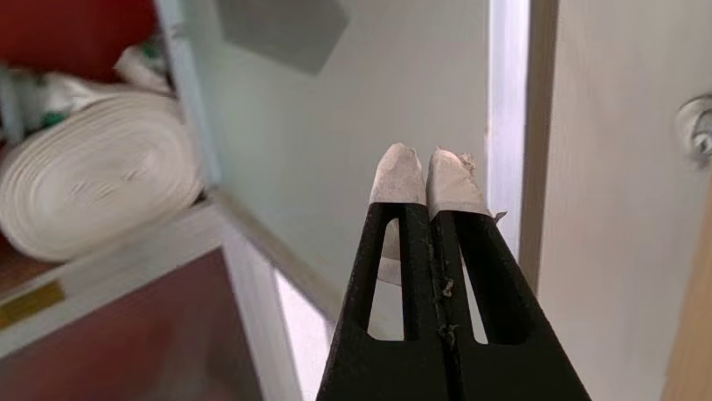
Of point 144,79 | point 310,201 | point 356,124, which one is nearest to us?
point 356,124

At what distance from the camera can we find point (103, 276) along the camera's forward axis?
2.595 ft

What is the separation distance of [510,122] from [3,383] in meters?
0.768

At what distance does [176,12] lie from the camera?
0.702 meters

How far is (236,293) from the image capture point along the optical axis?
0.951 m

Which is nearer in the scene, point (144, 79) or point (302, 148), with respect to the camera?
point (302, 148)

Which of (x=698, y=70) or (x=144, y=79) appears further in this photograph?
(x=144, y=79)

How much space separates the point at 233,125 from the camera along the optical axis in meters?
0.713

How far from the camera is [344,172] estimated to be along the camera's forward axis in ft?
1.770

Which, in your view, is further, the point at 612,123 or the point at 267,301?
the point at 267,301

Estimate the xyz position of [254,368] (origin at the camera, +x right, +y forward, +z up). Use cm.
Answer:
(-18.3, 103.9, -30.3)

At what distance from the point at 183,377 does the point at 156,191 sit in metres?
0.324

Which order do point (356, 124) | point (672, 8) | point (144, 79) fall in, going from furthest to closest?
point (144, 79)
point (356, 124)
point (672, 8)

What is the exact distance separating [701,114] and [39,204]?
2.447ft

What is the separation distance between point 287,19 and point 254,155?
22.7cm

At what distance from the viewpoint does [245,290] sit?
0.955 m

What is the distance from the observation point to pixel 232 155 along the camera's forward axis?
2.478 ft

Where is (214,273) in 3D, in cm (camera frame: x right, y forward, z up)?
(-22.4, 91.1, -11.6)

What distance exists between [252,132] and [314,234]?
0.143 m

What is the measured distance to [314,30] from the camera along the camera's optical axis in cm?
48.3

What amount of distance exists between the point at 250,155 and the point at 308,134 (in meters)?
0.167

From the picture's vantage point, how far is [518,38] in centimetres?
25.1

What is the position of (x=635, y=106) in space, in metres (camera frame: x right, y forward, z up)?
(0.221, 0.439, 0.075)
